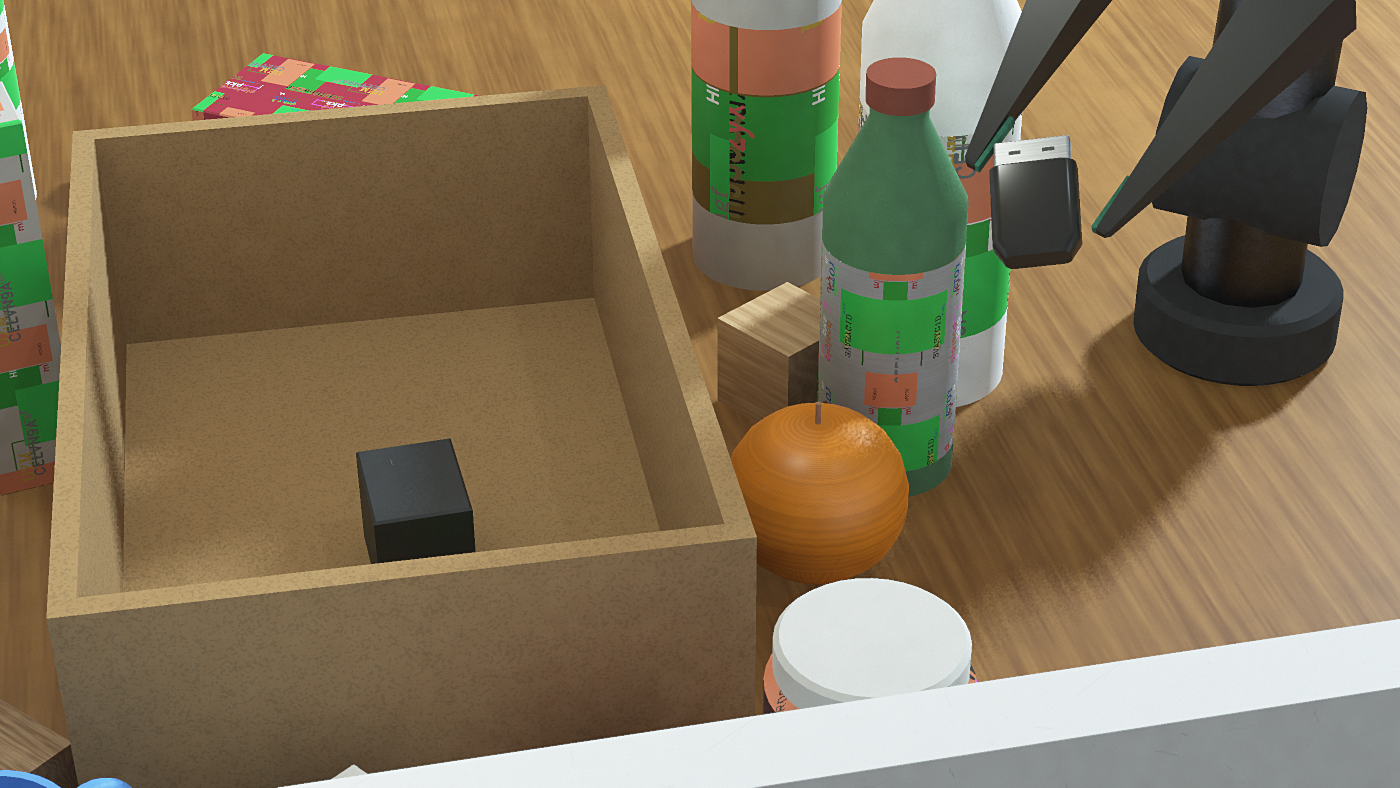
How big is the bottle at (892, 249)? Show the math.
Physical span: about 17.0 cm
Edge pixels: (882, 428), (904, 58)
Span in the image = sqrt((904 - 882)^2 + (428 - 58)^2) = 371 px
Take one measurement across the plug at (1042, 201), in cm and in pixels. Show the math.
Physical span: about 3.1 cm
Edge pixels: (991, 205), (1079, 199)
Span in the image = sqrt((1079 - 991)^2 + (205 - 199)^2) = 88 px
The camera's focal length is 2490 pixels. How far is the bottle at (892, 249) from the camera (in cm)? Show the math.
Depth = focal length * physical span / span in the image = 2490 * 17.0 / 371 = 114.1 cm
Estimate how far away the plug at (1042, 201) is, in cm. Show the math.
Depth = focal length * physical span / span in the image = 2490 * 3.1 / 88 = 87.7 cm
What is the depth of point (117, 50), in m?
1.551
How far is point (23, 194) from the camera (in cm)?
108.7
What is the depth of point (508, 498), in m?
1.152
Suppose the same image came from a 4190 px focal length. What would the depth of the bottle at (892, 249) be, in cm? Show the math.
Depth = focal length * physical span / span in the image = 4190 * 17.0 / 371 = 192.0 cm
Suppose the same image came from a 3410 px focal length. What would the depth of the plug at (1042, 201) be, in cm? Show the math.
Depth = focal length * physical span / span in the image = 3410 * 3.1 / 88 = 120.1 cm
